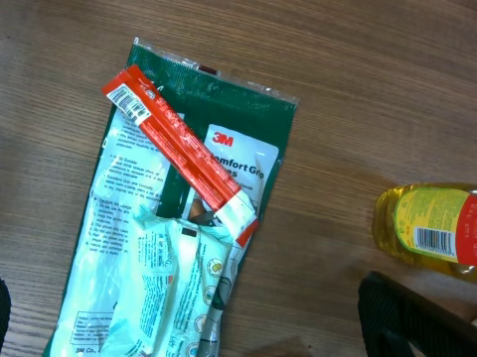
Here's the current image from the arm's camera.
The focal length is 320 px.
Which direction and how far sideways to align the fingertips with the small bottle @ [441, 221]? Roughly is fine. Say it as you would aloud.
Seventeen centimetres to the right.
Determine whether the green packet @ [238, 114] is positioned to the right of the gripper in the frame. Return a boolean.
True
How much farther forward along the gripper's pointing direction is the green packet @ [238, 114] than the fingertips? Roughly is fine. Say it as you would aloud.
Eighteen centimetres.
